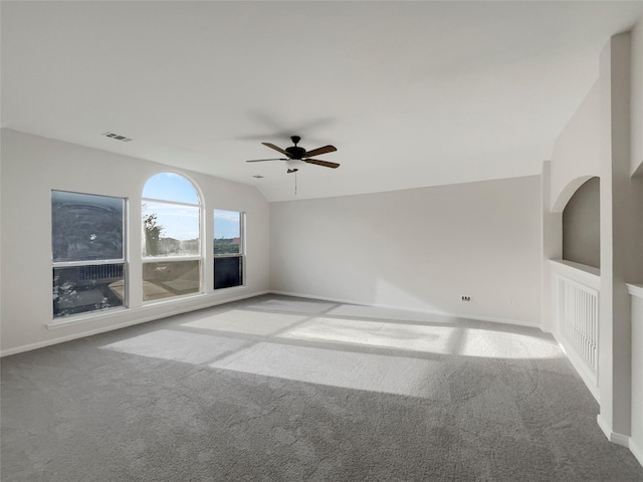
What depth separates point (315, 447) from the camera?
196 centimetres

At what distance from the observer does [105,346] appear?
380 cm

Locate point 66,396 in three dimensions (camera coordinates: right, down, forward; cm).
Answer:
(-236, 144, 262)

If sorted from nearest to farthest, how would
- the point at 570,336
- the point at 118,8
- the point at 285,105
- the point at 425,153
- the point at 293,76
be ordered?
the point at 118,8, the point at 293,76, the point at 285,105, the point at 570,336, the point at 425,153

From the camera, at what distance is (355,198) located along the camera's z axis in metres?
6.46

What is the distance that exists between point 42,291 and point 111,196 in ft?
5.36

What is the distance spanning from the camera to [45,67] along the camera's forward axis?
7.36ft

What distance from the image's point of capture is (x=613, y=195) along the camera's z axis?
201cm

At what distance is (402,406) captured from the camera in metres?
2.44

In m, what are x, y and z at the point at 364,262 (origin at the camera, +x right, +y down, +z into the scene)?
(0.96, 0.48, 6.37)

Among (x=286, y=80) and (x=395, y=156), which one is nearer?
(x=286, y=80)

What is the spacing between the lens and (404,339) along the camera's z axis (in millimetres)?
4078

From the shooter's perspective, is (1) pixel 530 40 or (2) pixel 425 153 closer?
(1) pixel 530 40

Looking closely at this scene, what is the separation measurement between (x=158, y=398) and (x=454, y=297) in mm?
4863

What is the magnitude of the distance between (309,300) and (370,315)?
5.99 feet

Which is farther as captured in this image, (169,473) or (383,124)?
(383,124)

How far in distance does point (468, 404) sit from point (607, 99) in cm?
259

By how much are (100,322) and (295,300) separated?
3676 mm

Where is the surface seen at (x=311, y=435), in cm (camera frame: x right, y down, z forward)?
(-7, 142, 208)

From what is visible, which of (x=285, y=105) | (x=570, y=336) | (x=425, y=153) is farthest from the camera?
(x=425, y=153)

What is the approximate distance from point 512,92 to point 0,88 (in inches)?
184

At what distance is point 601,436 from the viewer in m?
2.04

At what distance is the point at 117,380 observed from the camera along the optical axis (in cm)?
290
